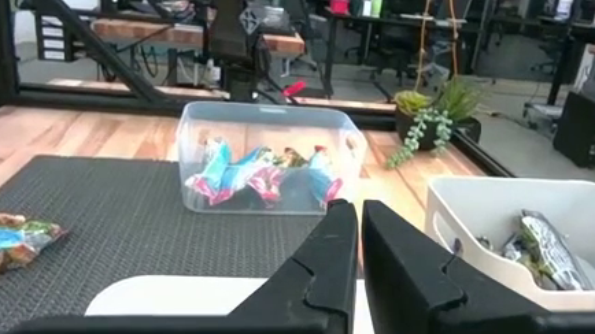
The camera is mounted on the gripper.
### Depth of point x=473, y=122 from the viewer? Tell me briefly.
The estimated depth of point x=473, y=122 from the camera is 750 millimeters.

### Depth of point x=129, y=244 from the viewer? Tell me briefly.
The estimated depth of point x=129, y=244 from the camera is 408 millimeters.

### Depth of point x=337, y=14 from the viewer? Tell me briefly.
The estimated depth of point x=337, y=14 from the camera is 3750 millimeters.

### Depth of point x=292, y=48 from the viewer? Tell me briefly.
The estimated depth of point x=292, y=48 from the camera is 1416 millimeters.

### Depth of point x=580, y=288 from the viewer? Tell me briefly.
The estimated depth of point x=580, y=288 from the camera is 347 millimeters.

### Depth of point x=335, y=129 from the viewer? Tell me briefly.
The estimated depth of point x=335, y=129 from the camera is 583 millimeters.

